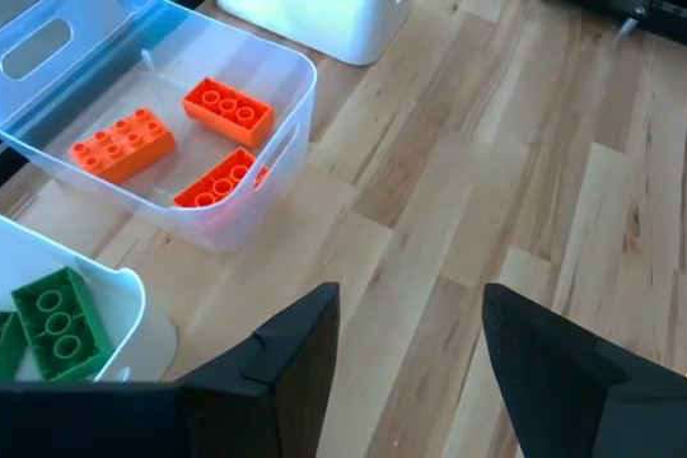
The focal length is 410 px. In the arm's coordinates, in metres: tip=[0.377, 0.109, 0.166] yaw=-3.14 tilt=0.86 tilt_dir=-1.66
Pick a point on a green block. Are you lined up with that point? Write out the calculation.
Green block: pixel (65, 331)
Going straight down, the gripper lands at: (369, 396)
Gap right in the picture ~ -0.181 m
Gap up in the picture ~ 0.028 m
Picture right, in the arm's axes = (cos(yaw), sin(yaw)) = (cos(-3.14), sin(-3.14)) = (-1.000, -0.002)
Picture up, in the arm's axes = (-sin(yaw), cos(yaw)) = (0.002, -1.000)
Move = gap right * picture right + gap up * picture up = -0.181 * (-1.000, -0.002) + 0.028 * (0.002, -1.000) = (0.181, -0.028) m
Target = tip + move = (0.377, 0.109) + (0.181, -0.028) = (0.558, 0.081) m
Distance to move = sqrt(0.181**2 + (-0.028)**2) = 0.183 m
Lined up (within 0.02 m)? 0.183 >= 0.02, so no
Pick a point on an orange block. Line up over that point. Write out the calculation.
Orange block: pixel (125, 146)
Going straight down, the gripper lands at: (369, 396)
Gap right in the picture ~ -0.186 m
Gap up in the picture ~ 0.165 m
Picture right, in the arm's axes = (cos(yaw), sin(yaw)) = (cos(-3.14), sin(-3.14)) = (-1.000, -0.002)
Picture up, in the arm's axes = (-sin(yaw), cos(yaw)) = (0.002, -1.000)
Move = gap right * picture right + gap up * picture up = -0.186 * (-1.000, -0.002) + 0.165 * (0.002, -1.000) = (0.186, -0.165) m
Target = tip + move = (0.377, 0.109) + (0.186, -0.165) = (0.563, -0.056) m
Distance to move = sqrt(0.186**2 + (-0.165)**2) = 0.249 m
Already lined up (within 0.02 m)? 0.249 >= 0.02, so no
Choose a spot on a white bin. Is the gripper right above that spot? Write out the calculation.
White bin: pixel (17, 256)
Going straight down, the gripper lands at: (369, 396)
Gap right in the picture ~ -0.242 m
Gap up in the picture ~ 0.083 m
Picture right, in the arm's axes = (cos(yaw), sin(yaw)) = (cos(-3.14), sin(-3.14)) = (-1.000, -0.002)
Picture up, in the arm's axes = (-sin(yaw), cos(yaw)) = (0.002, -1.000)
Move = gap right * picture right + gap up * picture up = -0.242 * (-1.000, -0.002) + 0.083 * (0.002, -1.000) = (0.242, -0.083) m
Target = tip + move = (0.377, 0.109) + (0.242, -0.083) = (0.619, 0.026) m
Distance to move = sqrt(0.242**2 + (-0.083)**2) = 0.256 m
Lined up (within 0.02 m)? 0.256 >= 0.02, so no
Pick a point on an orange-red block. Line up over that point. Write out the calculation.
Orange-red block: pixel (206, 191)
Going straight down, the gripper lands at: (369, 396)
Gap right in the picture ~ -0.123 m
Gap up in the picture ~ 0.135 m
Picture right, in the arm's axes = (cos(yaw), sin(yaw)) = (cos(-3.14), sin(-3.14)) = (-1.000, -0.002)
Picture up, in the arm's axes = (-sin(yaw), cos(yaw)) = (0.002, -1.000)
Move = gap right * picture right + gap up * picture up = -0.123 * (-1.000, -0.002) + 0.135 * (0.002, -1.000) = (0.123, -0.135) m
Target = tip + move = (0.377, 0.109) + (0.123, -0.135) = (0.500, -0.026) m
Distance to move = sqrt(0.123**2 + (-0.135)**2) = 0.183 m
Already lined up (within 0.02 m)? 0.183 >= 0.02, so no
